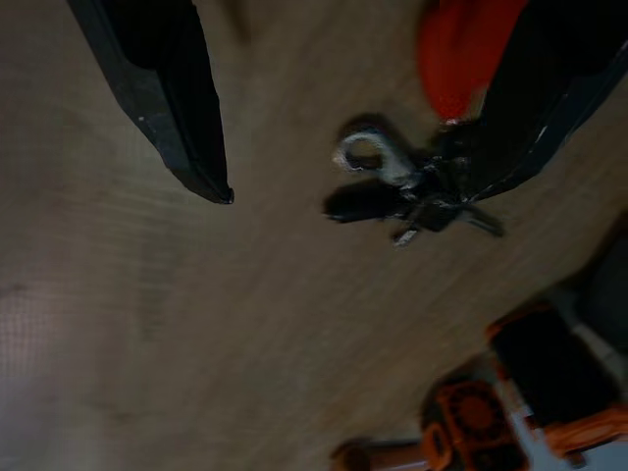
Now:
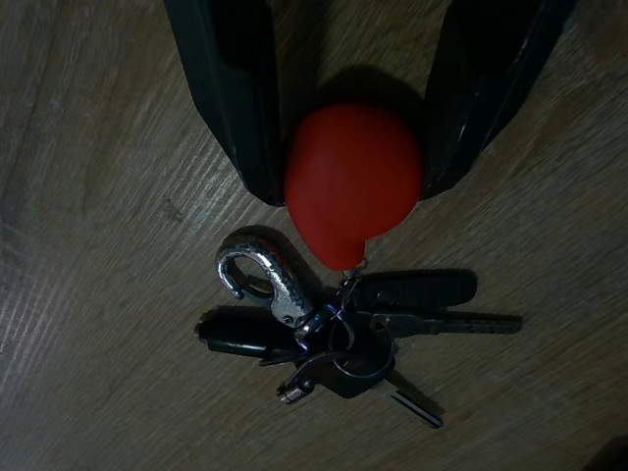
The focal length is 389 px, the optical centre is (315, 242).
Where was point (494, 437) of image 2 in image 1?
[539, 234]
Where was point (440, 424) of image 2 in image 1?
[501, 233]
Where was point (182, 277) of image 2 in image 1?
[306, 173]
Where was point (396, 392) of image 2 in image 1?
[472, 217]
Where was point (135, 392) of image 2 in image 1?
[270, 281]
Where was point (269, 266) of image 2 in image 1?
[381, 142]
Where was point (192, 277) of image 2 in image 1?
[314, 170]
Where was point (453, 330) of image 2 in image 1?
hidden
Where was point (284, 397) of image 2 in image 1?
[397, 242]
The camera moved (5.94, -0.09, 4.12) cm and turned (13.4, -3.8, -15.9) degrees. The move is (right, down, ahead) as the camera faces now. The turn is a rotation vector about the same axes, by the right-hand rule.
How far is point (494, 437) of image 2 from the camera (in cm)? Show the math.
Match in image 1: (539, 234)
Lens distortion: small
Without the rotation = (539, 234) rotated by (-13.4, 3.8, 15.9) degrees = (565, 399)
Parallax in x = 565 - 494 = 71 px
Pixels from centre = 565 - 315 = 250 px
Depth = (focal length * move right - pixels from centre * move ahead) / parallax = (389 * 5.94 - 250 * 4.12) / 71 = (2310.66 - 1030) / 71 = 1280.66 / 71 = 18.0 cm
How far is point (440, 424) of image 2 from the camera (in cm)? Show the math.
Match in image 1: (501, 233)
Lens distortion: small
Without the rotation = (501, 233) rotated by (-13.4, 3.8, 15.9) degrees = (523, 385)
Parallax in x = 523 - 440 = 83 px
Pixels from centre = 523 - 315 = 208 px
Depth = (focal length * move right - pixels from centre * move ahead) / parallax = (389 * 5.94 - 208 * 4.12) / 83 = (2310.66 - 856.96) / 83 = 1453.7 / 83 = 17.5 cm
